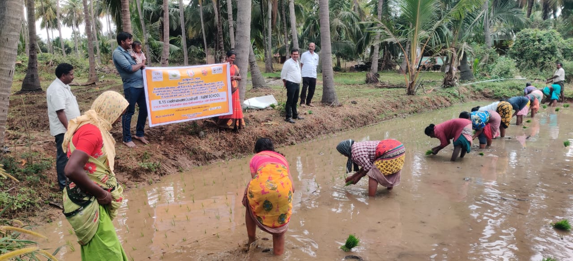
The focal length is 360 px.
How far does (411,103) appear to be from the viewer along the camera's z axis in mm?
13492

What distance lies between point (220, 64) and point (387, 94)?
8505 mm

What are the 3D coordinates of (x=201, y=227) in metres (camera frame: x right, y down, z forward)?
(-1.06, 1.21, 4.54)

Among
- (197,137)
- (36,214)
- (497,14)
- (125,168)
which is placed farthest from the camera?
(497,14)

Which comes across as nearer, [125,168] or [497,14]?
[125,168]

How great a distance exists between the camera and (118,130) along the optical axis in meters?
7.05

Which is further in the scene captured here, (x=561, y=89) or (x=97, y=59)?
(x=97, y=59)

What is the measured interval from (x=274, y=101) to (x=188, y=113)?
3.37m

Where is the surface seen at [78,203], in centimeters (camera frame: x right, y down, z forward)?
(-147, 51, 257)

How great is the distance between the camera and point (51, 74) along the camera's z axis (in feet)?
70.2

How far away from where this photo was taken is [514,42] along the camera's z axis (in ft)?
69.1

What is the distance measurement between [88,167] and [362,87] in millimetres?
14978

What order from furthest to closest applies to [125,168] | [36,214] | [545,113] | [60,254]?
[545,113], [125,168], [36,214], [60,254]

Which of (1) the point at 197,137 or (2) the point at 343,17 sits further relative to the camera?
(2) the point at 343,17

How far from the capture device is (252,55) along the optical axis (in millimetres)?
14188

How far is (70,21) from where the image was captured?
52.7 metres

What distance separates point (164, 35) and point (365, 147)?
838 cm

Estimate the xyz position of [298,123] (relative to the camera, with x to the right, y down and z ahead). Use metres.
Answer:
(0.30, -0.18, 9.29)

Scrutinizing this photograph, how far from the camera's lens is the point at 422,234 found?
425 cm

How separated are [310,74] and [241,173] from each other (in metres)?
4.32

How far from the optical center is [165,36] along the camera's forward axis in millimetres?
11211

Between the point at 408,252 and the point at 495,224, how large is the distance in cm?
141

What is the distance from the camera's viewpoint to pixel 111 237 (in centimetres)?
271
